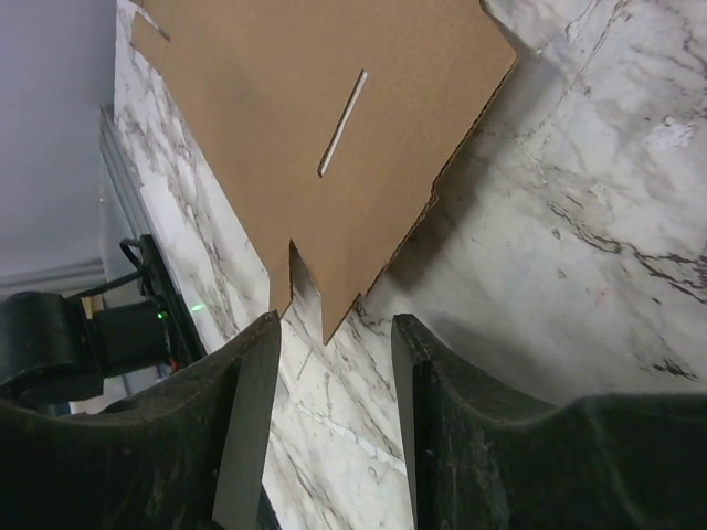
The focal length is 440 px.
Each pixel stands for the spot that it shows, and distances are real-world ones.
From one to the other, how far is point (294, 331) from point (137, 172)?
1.026ft

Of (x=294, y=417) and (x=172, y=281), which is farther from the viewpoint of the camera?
(x=172, y=281)

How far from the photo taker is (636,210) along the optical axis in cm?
9.9

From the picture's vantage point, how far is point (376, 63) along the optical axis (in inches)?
6.12

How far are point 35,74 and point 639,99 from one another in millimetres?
562

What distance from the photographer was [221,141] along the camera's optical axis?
267mm

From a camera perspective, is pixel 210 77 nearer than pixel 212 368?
No

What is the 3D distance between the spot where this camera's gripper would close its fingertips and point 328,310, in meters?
0.036

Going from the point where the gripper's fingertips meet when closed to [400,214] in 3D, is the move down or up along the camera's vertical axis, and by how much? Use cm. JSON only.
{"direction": "up", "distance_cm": 3.6}

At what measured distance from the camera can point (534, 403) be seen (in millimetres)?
74

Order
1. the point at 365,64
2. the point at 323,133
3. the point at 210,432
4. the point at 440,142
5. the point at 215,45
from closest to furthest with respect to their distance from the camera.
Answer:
1. the point at 210,432
2. the point at 440,142
3. the point at 365,64
4. the point at 323,133
5. the point at 215,45

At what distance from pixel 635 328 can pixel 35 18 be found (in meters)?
0.550

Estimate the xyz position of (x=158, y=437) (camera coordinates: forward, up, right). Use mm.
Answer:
(57, -23, -26)

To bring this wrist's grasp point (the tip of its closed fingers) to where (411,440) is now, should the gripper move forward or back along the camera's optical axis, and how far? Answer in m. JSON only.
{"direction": "back", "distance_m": 0.033}

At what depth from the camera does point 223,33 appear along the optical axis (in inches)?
9.57

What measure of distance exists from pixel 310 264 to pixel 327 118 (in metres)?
0.068

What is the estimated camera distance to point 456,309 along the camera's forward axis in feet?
0.480

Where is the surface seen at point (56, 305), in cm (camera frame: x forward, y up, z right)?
(35.6, -3.2, -24.7)

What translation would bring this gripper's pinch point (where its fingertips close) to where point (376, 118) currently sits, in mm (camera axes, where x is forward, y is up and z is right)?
(11, 73, 14)

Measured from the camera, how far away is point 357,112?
168mm

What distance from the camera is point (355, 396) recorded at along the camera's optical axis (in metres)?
0.203

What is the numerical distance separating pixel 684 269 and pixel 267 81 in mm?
191

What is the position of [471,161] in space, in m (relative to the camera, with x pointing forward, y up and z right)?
(0.132, 0.032, 0.035)

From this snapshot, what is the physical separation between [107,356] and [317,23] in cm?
32.5

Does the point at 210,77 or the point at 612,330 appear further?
the point at 210,77

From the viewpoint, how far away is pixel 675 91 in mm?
90

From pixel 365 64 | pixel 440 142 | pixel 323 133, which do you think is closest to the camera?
pixel 440 142
